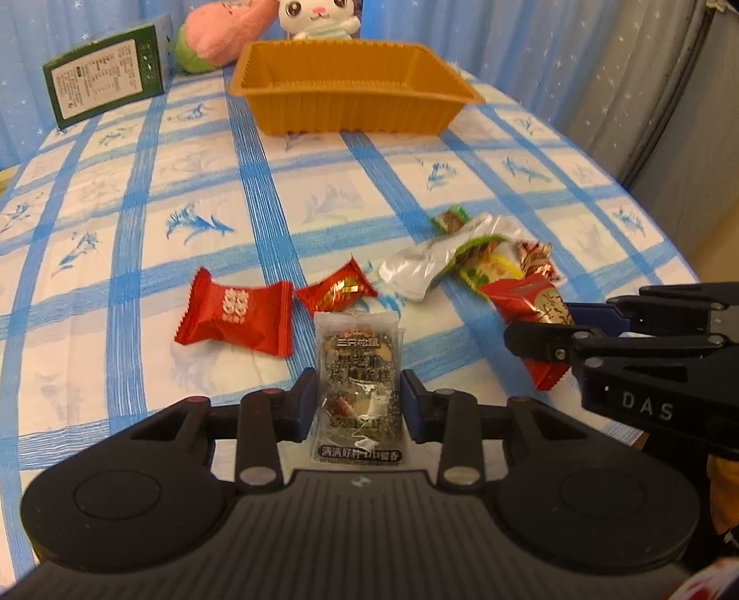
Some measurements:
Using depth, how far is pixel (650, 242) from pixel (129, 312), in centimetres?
53.0 centimetres
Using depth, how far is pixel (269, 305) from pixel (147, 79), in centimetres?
47.5 centimetres
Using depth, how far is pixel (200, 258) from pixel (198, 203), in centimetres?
6.7 centimetres
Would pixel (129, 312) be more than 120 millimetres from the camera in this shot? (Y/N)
Y
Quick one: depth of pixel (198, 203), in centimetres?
26.6 centimetres
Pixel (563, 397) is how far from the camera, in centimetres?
19.9 centimetres
